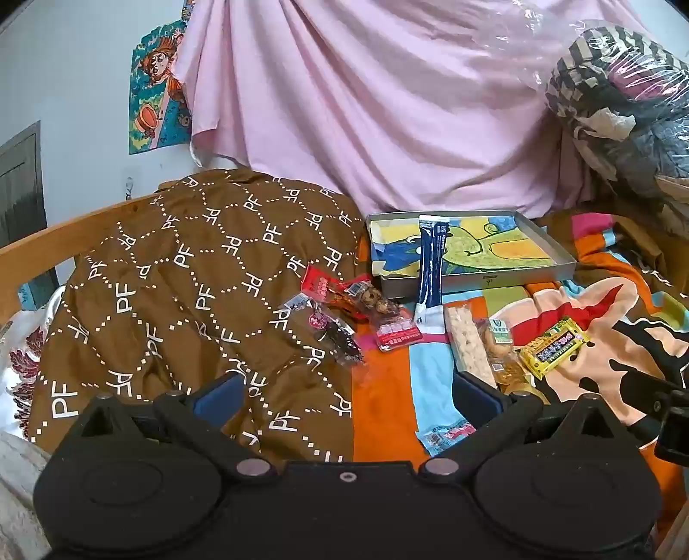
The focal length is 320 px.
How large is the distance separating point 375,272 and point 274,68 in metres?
0.486

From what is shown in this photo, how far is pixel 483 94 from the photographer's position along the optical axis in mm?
577

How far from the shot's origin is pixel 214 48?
1.684ft

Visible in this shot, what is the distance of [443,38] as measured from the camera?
543mm

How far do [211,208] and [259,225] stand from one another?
0.086 meters

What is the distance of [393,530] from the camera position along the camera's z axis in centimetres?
4.3

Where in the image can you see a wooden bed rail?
(65,228)

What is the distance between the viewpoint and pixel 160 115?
2.067 feet

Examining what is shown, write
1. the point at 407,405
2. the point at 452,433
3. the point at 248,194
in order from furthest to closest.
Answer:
the point at 248,194, the point at 407,405, the point at 452,433

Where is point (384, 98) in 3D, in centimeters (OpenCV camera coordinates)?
(7.6, -41.4, 58.1)

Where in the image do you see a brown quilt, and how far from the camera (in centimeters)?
(194, 276), 38.8 centimeters

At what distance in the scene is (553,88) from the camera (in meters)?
0.434

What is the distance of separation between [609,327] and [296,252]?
47.9cm

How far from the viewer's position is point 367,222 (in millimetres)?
619

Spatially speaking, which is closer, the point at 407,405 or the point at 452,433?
the point at 452,433

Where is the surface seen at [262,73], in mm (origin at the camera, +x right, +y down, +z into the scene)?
(-182, -469, 543)

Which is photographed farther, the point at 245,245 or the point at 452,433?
the point at 245,245

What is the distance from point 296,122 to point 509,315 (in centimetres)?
53.5

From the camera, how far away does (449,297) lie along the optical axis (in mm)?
469
